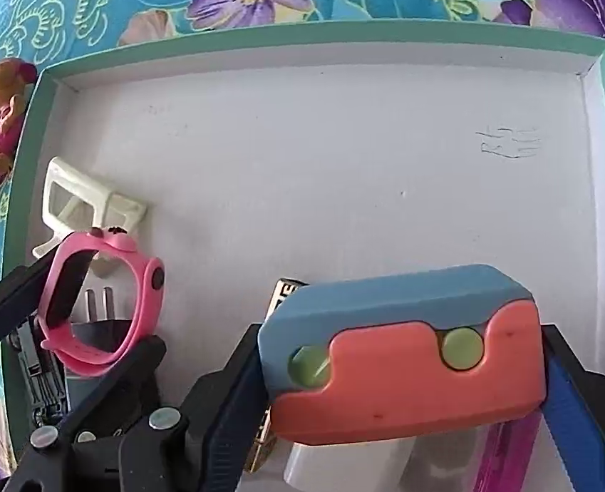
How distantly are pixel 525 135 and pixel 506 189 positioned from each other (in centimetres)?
2.6

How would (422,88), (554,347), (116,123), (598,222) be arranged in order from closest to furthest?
1. (554,347)
2. (598,222)
3. (422,88)
4. (116,123)

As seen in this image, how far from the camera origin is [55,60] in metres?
0.247

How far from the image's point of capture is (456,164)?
172 millimetres

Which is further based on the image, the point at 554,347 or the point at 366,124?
the point at 366,124

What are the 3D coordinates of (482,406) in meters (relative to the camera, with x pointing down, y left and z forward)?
(0.038, -0.040, 0.091)

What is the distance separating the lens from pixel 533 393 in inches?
3.53

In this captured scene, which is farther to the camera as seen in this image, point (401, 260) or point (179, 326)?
point (179, 326)

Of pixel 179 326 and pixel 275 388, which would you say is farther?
pixel 179 326

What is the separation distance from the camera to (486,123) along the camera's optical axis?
0.559ft

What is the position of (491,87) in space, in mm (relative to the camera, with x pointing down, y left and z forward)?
(-71, -82, 171)

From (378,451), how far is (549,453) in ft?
0.254

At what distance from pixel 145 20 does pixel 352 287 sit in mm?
215

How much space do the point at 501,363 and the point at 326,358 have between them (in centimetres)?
4.1

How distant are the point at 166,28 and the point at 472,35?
0.169m

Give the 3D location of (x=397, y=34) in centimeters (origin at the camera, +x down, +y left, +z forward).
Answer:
(-8.8, -3.6, 16.3)

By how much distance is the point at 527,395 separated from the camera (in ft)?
0.295

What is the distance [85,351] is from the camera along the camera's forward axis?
162mm

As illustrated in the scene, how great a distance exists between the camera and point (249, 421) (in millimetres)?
96

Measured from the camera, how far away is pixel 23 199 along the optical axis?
211mm

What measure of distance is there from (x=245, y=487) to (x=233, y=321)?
80mm

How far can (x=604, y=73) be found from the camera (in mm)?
140

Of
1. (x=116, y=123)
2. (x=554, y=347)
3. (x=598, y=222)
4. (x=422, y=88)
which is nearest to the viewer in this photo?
(x=554, y=347)
